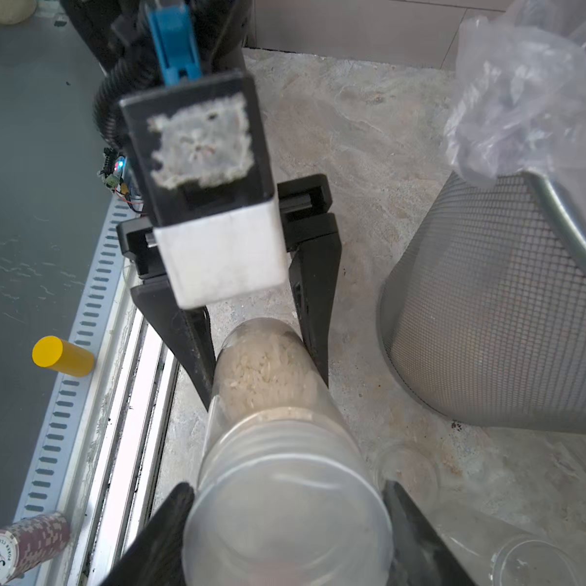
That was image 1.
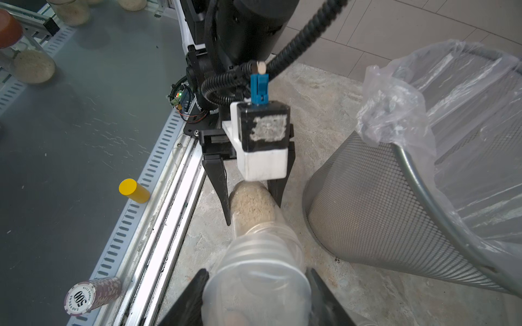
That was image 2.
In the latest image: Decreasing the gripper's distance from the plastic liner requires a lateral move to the right.
